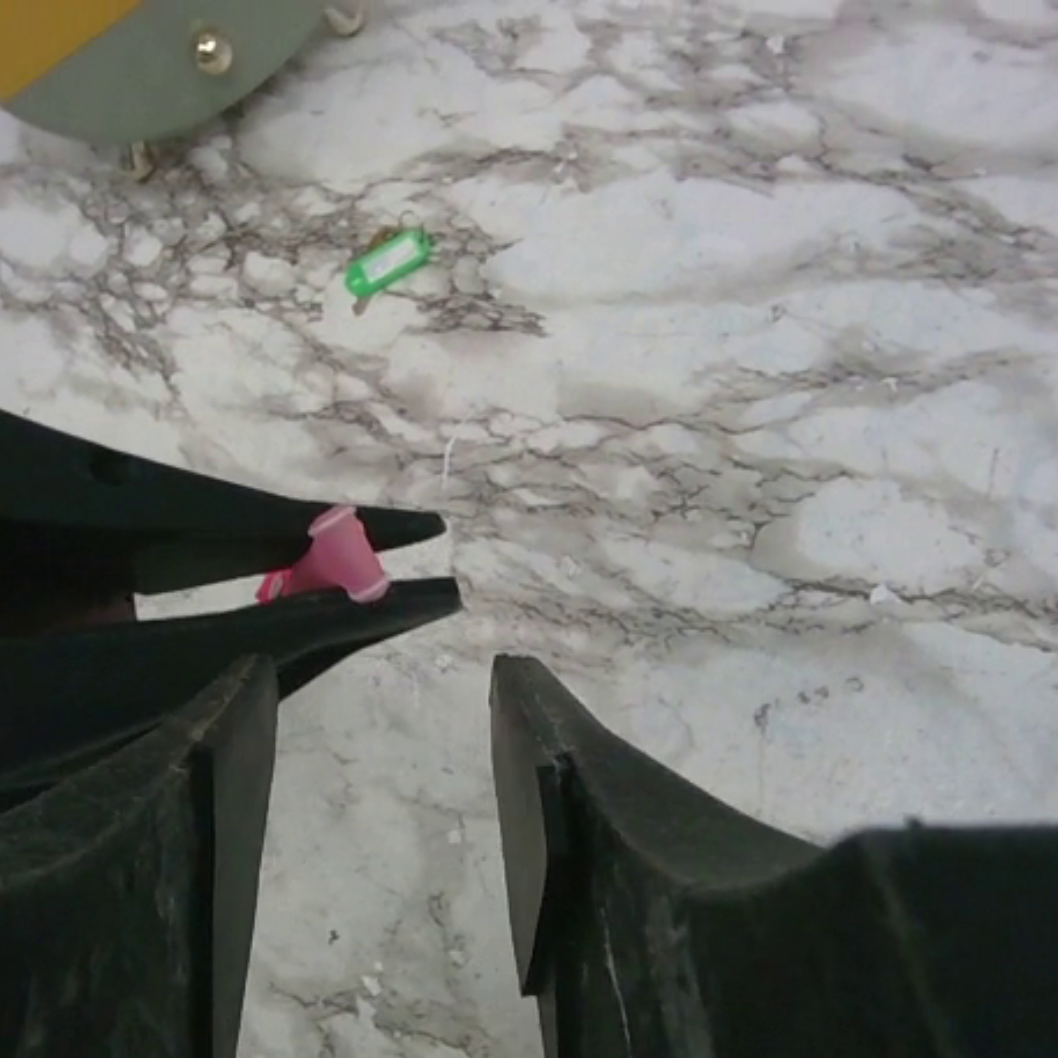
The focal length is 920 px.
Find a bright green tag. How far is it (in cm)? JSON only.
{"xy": [403, 253], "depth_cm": 47.0}
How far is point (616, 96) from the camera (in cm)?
46.3
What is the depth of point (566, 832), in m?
0.083
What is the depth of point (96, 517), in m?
0.160
